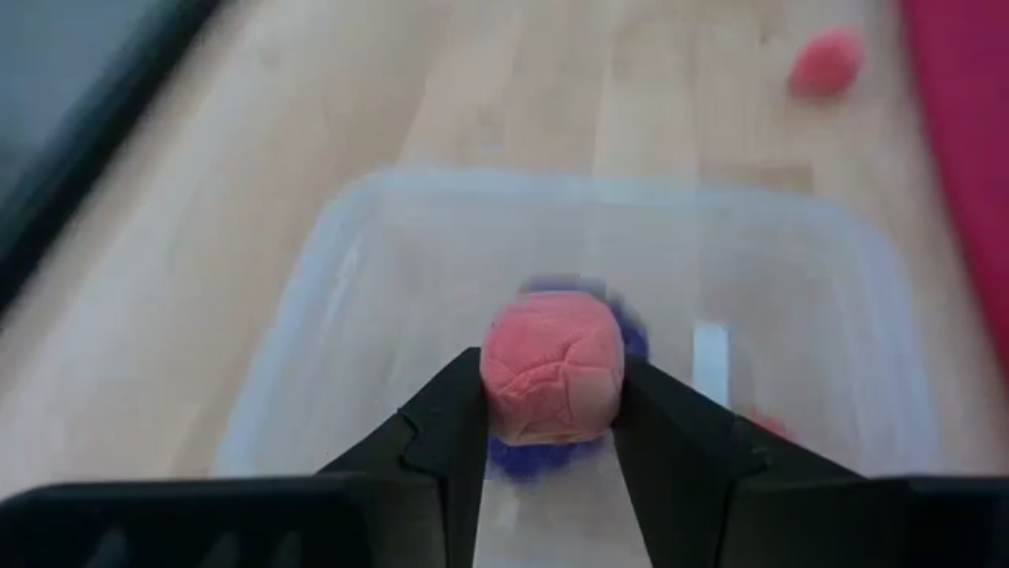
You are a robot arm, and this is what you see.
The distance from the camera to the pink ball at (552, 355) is 87 millimetres.
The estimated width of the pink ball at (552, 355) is 24 millimetres.
